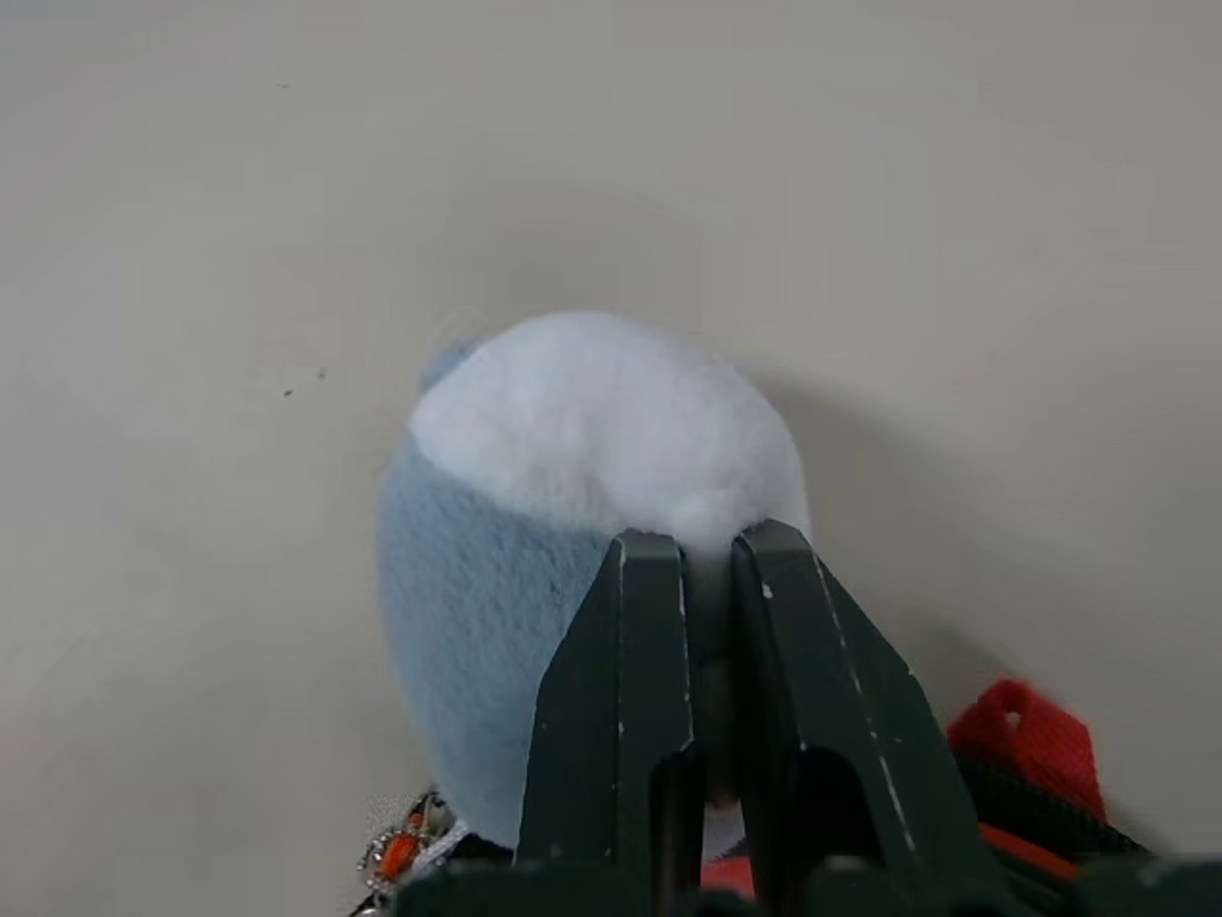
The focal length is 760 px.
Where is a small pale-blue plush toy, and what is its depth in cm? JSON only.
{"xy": [579, 428], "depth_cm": 10.0}
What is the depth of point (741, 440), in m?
0.095
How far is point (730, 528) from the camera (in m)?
0.089
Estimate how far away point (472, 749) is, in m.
0.098
